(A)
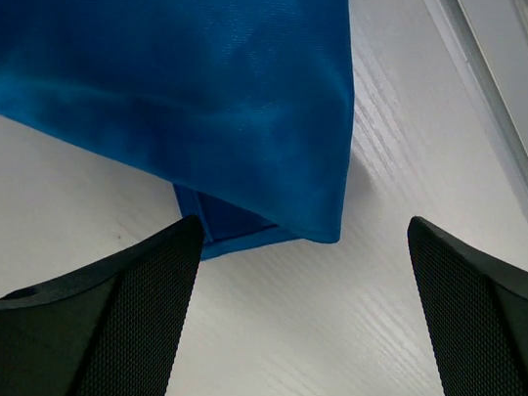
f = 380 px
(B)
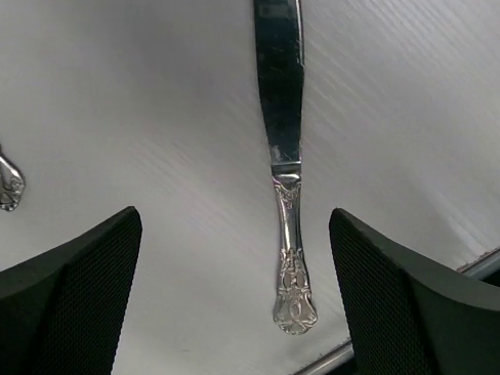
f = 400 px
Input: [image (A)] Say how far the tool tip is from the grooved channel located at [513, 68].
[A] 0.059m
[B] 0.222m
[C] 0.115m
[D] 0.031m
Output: [C]
